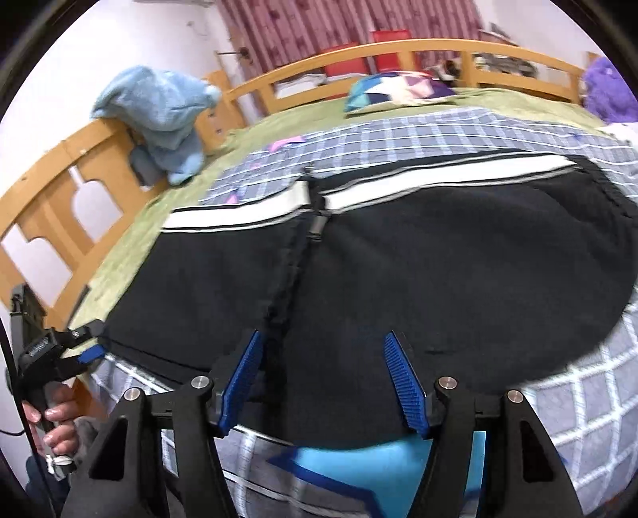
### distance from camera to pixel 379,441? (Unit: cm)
About 10.6 cm.

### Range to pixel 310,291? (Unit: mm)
It's 190 mm away.

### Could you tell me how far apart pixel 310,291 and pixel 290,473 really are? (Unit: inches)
approx 5.2 in

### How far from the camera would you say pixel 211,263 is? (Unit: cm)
That's 25.4 cm.

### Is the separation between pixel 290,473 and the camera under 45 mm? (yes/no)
No.

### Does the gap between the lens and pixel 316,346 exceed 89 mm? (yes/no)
Yes.

